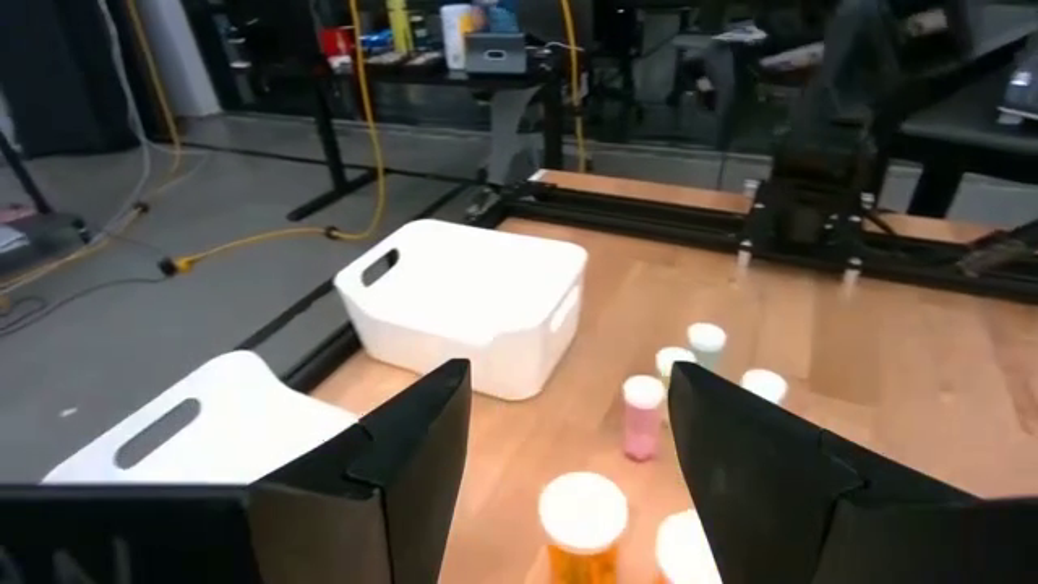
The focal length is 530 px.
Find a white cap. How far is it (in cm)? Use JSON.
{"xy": [581, 508], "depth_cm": 27.9}
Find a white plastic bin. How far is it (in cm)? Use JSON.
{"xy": [474, 300], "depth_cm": 55.3}
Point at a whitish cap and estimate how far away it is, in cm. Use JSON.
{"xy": [643, 386], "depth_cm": 35.8}
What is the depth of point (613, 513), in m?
0.276
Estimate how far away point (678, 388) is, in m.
0.098
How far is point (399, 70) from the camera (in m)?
2.122
